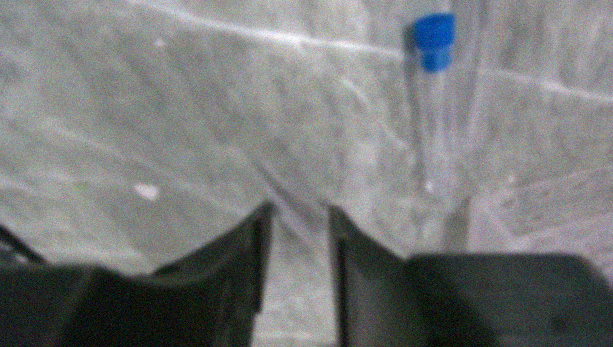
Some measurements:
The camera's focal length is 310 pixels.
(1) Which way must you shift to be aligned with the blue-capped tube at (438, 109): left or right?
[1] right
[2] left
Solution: [1]
